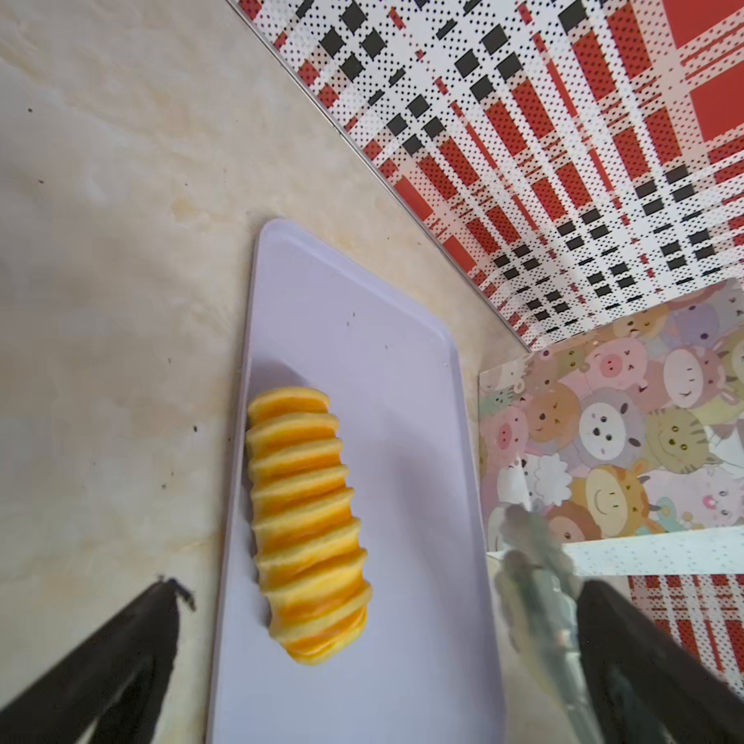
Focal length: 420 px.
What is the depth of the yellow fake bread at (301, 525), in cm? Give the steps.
True span: about 5.8 cm
Edge pixels: (255, 533), (354, 517)
Apparent span = sqrt((354 - 255)^2 + (533 - 517)^2) = 100 px
Depth = focal length * true span / apparent span = 420 * 5.8 / 100 = 24.4 cm
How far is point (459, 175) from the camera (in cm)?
56.0
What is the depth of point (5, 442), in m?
0.181
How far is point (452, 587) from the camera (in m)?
0.370
